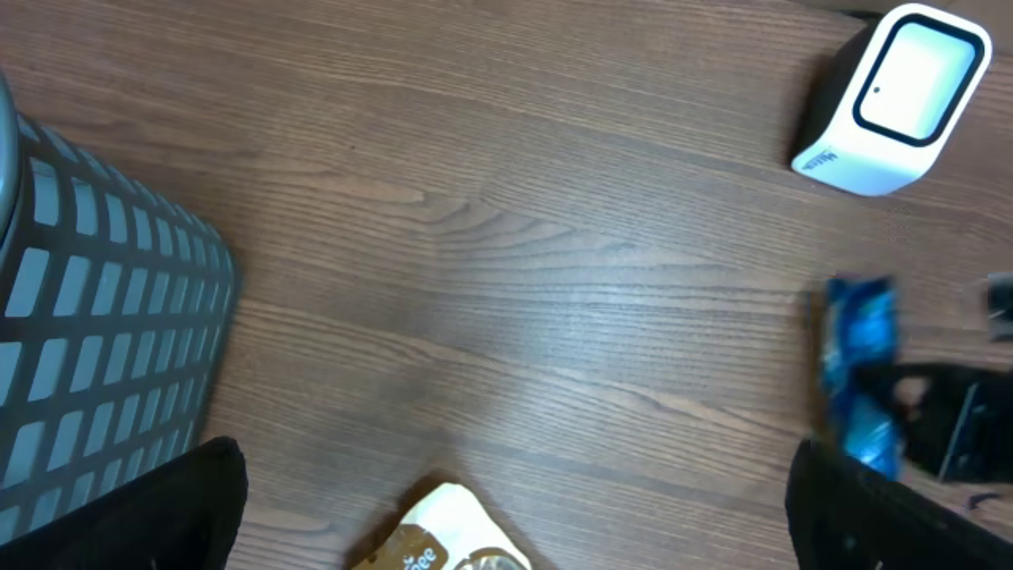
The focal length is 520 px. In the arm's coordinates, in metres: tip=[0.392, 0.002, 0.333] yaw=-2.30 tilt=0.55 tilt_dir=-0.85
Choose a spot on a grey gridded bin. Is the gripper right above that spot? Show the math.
Grey gridded bin: pixel (117, 268)
Spot straight below the gripper: (478, 361)
Gap right in the image ~ -0.175 m
Gap up in the image ~ 0.054 m
Image right, in the arm's axes = (cos(yaw), sin(yaw)) = (cos(-2.30), sin(-2.30)) = (-0.666, -0.746)
Image up, in the arm's axes = (-sin(yaw), cos(yaw)) = (0.746, -0.666)
Move = gap right * image right + gap up * image up = -0.175 * (-0.666, -0.746) + 0.054 * (0.746, -0.666) = (0.157, 0.095) m
New position = tip + move = (0.392, 0.002) + (0.157, 0.095) = (0.549, 0.097) m
Length of the move = sqrt(0.157**2 + 0.095**2) = 0.184 m
Lined up (within 0.02 m)? 0.184 >= 0.02, so no
